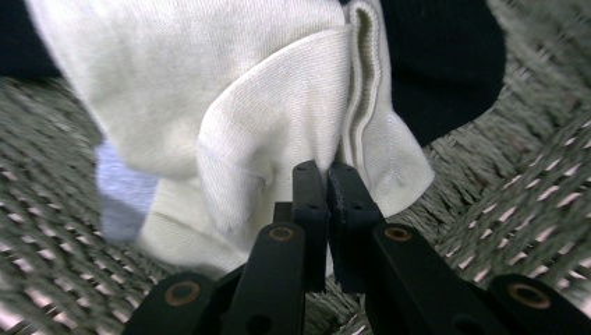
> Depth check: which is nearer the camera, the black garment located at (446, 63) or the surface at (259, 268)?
The surface at (259, 268).
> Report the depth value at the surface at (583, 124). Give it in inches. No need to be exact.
Approximately 5 in.
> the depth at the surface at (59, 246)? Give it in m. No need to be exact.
Approximately 0.14 m.
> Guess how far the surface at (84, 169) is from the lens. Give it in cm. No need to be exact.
Approximately 16 cm.
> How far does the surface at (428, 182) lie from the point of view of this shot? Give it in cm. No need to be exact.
Approximately 14 cm.
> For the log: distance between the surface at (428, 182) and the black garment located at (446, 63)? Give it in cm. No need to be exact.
Approximately 5 cm.
